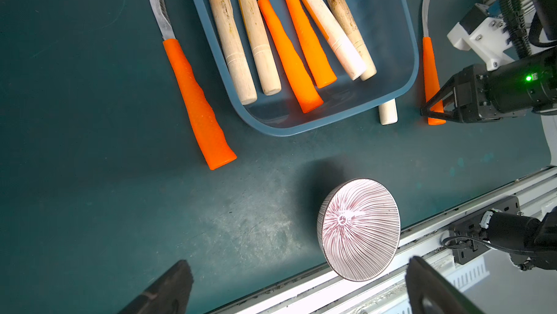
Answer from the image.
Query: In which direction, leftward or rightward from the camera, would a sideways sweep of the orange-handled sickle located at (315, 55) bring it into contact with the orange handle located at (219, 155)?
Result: leftward
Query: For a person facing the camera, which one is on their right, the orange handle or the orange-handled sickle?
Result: the orange handle
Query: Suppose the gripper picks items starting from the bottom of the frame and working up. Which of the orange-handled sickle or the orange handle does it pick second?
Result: the orange-handled sickle
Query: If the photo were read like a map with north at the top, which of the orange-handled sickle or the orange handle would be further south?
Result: the orange handle
